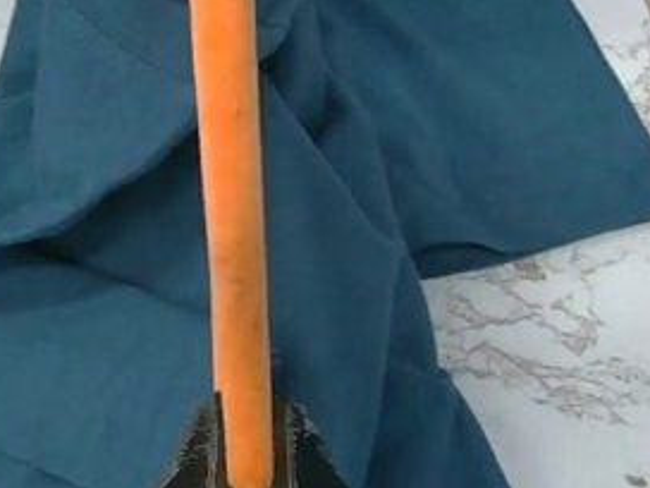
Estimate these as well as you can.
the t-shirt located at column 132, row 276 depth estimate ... 27cm
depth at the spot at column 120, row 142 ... 25cm
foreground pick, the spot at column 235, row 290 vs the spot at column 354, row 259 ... the spot at column 235, row 290
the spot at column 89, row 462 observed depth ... 25cm
